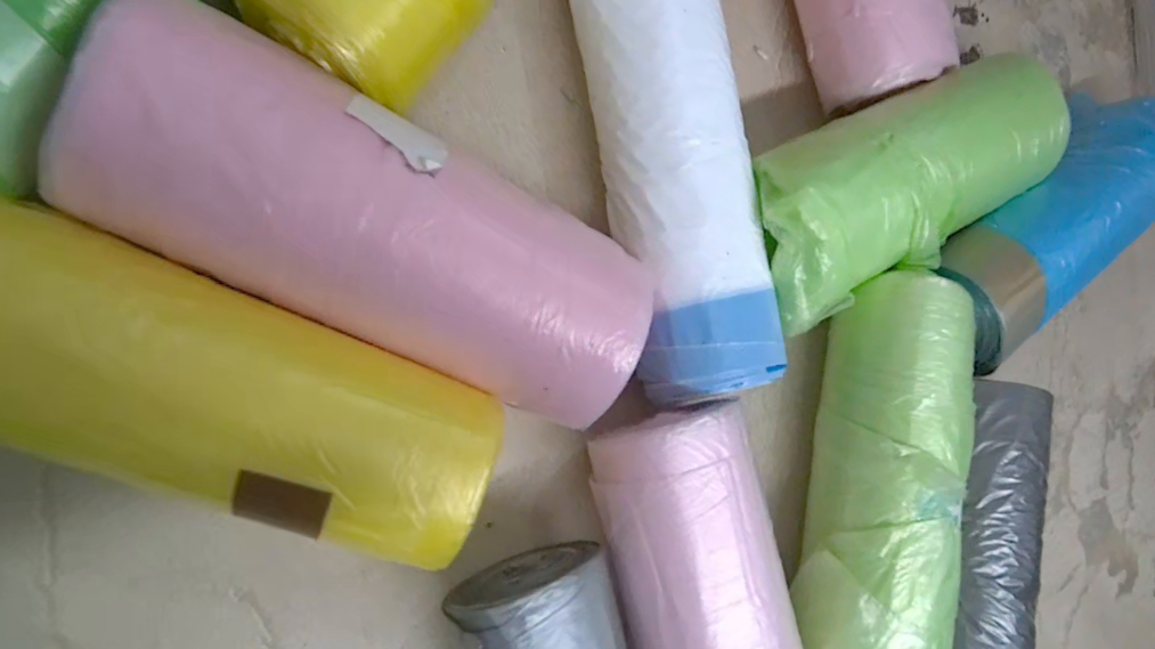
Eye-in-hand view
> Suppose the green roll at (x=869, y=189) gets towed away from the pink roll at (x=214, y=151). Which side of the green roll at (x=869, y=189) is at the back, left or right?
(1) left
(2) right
(1)
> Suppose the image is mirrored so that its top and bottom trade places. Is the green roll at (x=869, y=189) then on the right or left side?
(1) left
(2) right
(2)
